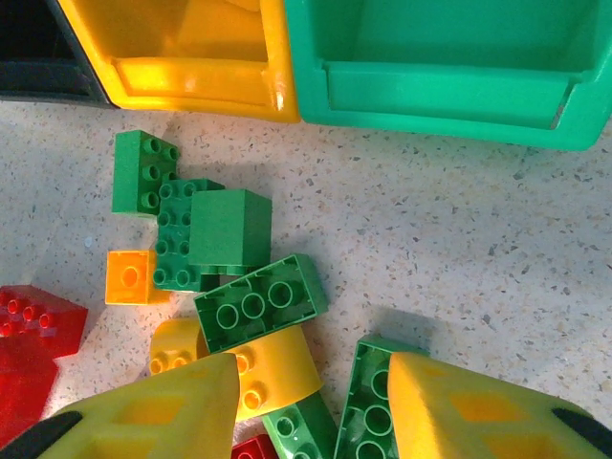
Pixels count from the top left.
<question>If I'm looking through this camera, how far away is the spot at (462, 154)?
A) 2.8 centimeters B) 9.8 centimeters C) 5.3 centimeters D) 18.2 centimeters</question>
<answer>D</answer>
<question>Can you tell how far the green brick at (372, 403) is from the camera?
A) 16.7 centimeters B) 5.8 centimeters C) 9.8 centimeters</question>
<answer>A</answer>
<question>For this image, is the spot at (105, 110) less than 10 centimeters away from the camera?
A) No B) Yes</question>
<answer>A</answer>
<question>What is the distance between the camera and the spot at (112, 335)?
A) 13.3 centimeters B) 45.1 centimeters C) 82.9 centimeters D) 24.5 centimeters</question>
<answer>D</answer>
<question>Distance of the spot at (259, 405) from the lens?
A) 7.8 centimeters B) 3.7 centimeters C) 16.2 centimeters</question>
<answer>C</answer>
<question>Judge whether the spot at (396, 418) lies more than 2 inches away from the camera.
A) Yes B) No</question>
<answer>A</answer>
